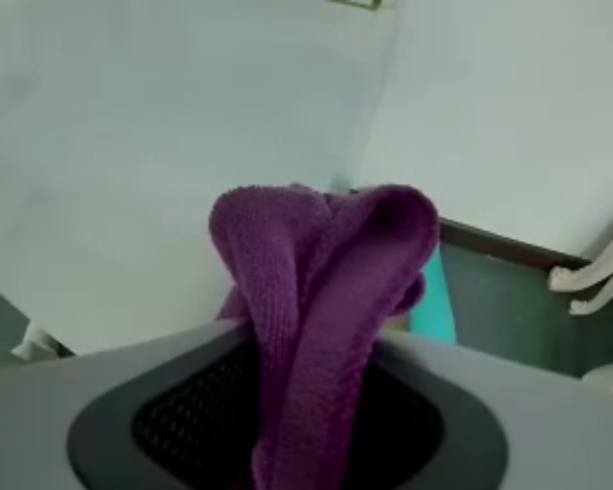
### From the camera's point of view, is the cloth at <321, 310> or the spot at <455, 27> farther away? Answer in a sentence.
Of the spot at <455, 27> and the cloth at <321, 310>, the camera is farther from the spot at <455, 27>.

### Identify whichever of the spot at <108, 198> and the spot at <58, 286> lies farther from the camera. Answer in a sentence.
In this photo, of the spot at <108, 198> and the spot at <58, 286>, the more distant one is the spot at <108, 198>.

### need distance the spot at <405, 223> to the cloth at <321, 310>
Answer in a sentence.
Between the spot at <405, 223> and the cloth at <321, 310>, the distance is 3.7 cm.

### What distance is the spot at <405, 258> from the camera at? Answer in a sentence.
From where the picture was taken, the spot at <405, 258> is about 9.9 cm away.

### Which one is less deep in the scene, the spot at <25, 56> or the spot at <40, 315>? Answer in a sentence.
Of the spot at <25, 56> and the spot at <40, 315>, the camera is closer to the spot at <40, 315>.

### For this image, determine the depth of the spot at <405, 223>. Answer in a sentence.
The camera's distance to the spot at <405, 223> comes out to 10.1 cm.

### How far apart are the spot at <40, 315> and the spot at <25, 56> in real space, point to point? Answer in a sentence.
The actual distance between the spot at <40, 315> and the spot at <25, 56> is close to 25.0 cm.

